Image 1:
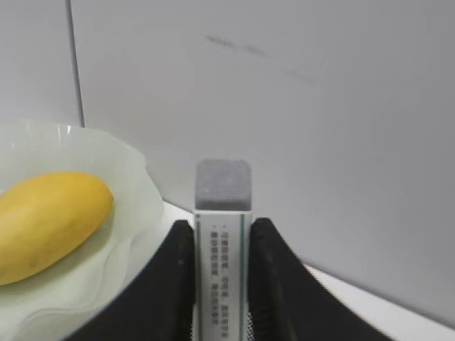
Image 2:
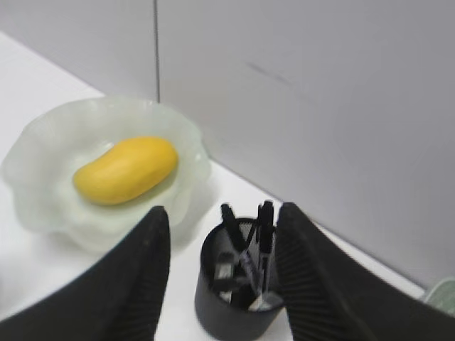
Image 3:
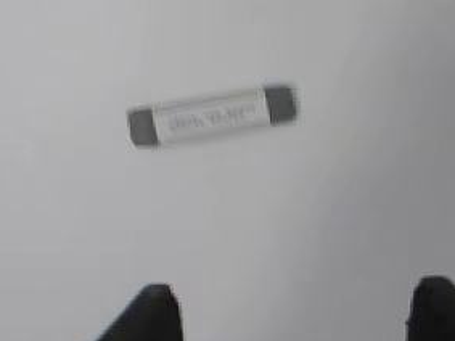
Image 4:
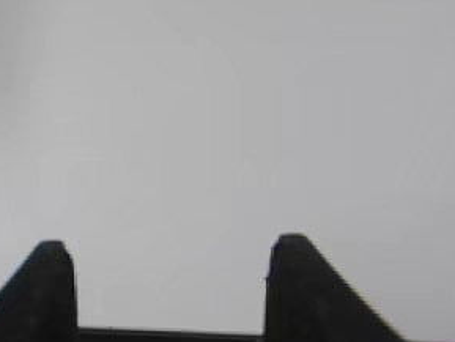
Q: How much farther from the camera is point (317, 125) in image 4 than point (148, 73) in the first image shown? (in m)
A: 0.048 m.
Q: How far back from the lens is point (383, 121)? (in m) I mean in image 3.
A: 0.314 m.
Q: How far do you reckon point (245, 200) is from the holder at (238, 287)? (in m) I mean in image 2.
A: 0.167 m.
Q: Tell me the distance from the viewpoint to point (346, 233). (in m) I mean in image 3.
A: 0.325 m.
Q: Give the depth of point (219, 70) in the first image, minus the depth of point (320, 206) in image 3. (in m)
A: -0.048 m.
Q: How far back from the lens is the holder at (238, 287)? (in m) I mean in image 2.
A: 0.256 m.
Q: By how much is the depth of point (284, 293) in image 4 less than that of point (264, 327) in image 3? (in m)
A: 0.229 m.
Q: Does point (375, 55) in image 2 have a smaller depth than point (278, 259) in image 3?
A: Yes.
